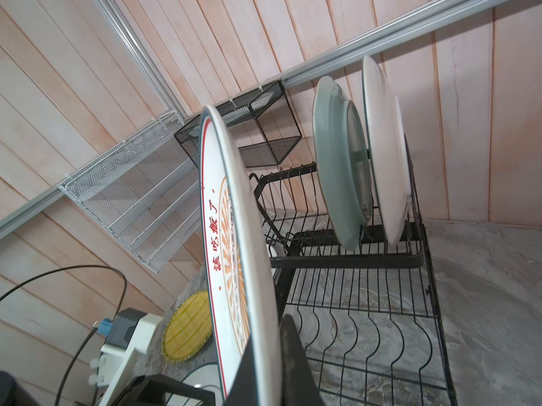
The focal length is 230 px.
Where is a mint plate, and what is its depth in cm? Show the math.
Location: (340, 168)
Endpoints: (327, 76), (358, 247)
Apparent size = sqrt((358 - 327)^2 + (247 - 76)^2) = 174 px
Actual size ≈ 17.5 cm
Distance from the camera = focal length * actual size / apparent size = 230 * 17.5 / 174 = 23.1 cm
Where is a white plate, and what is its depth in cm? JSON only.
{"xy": [384, 158], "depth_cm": 18.7}
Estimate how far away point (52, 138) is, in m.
0.58
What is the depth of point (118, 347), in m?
0.24
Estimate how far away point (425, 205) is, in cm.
52.3
